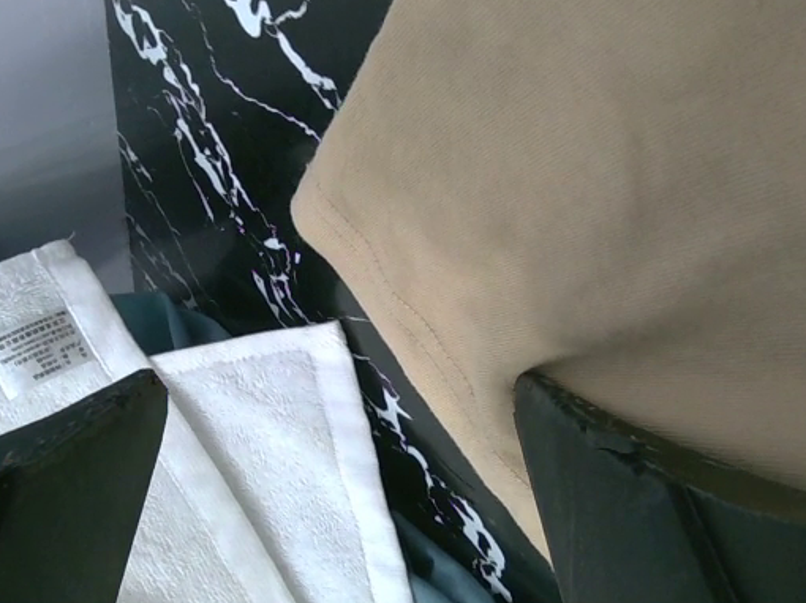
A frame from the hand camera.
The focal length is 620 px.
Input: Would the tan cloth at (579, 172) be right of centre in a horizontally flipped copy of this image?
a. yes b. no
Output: b
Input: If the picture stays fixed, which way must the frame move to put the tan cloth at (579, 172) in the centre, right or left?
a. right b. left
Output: a
